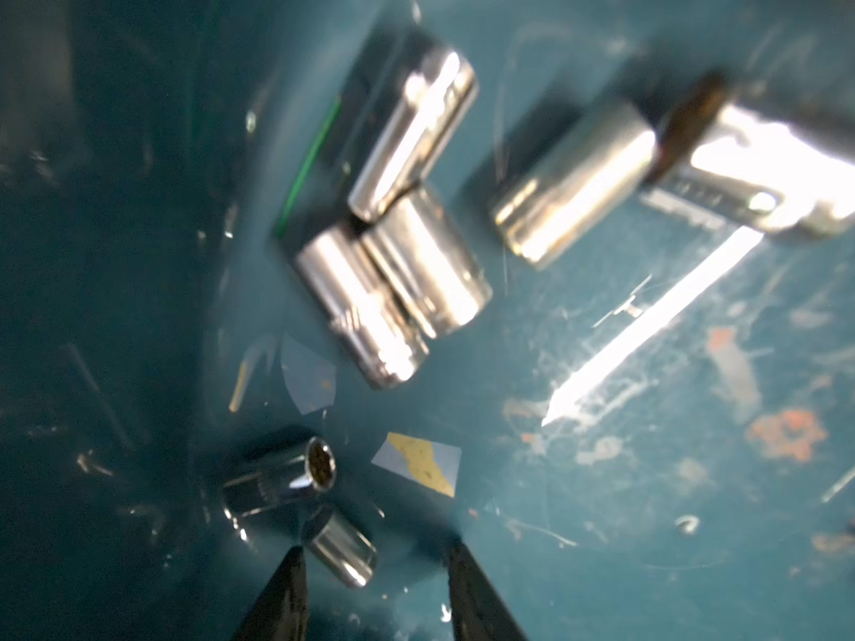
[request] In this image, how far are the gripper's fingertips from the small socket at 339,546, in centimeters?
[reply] 1.2 cm
